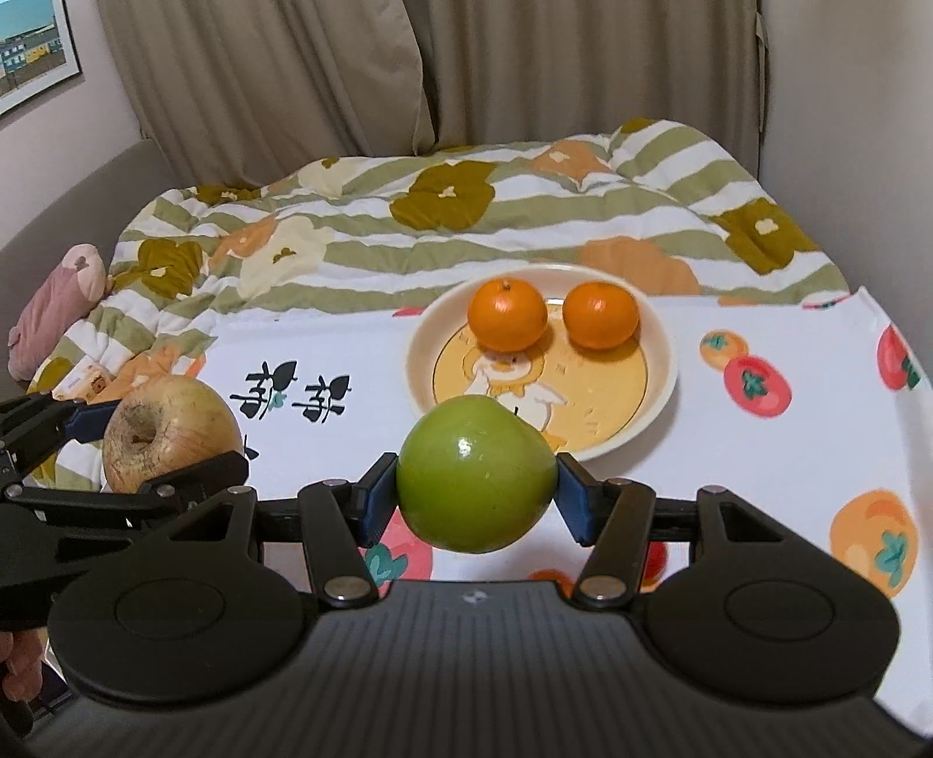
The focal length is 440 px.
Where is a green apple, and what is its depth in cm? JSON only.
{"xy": [477, 472], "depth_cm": 11.2}
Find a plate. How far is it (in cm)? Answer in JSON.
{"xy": [590, 401], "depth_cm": 29.5}
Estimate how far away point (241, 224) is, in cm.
111.4
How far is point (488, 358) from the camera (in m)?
0.34
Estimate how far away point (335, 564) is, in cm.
6.3
